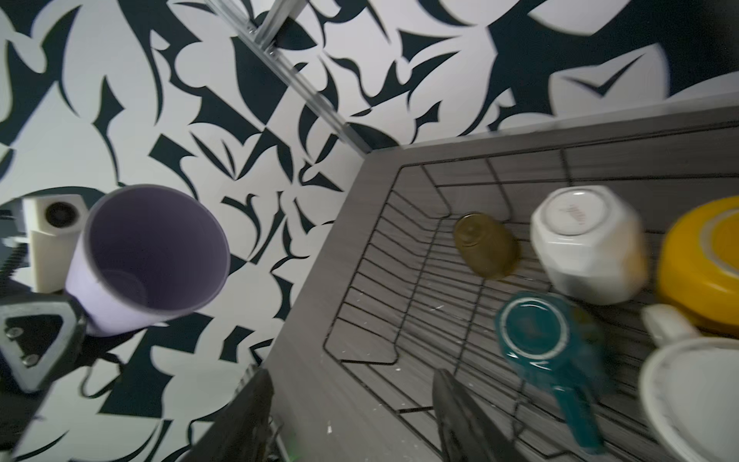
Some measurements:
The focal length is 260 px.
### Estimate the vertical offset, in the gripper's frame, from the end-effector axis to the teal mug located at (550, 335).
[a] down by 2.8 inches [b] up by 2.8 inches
[a] down by 2.8 inches

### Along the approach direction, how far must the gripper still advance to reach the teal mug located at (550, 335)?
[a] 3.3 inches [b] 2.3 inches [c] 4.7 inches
[a] 3.3 inches

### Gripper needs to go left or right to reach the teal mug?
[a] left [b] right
[b] right

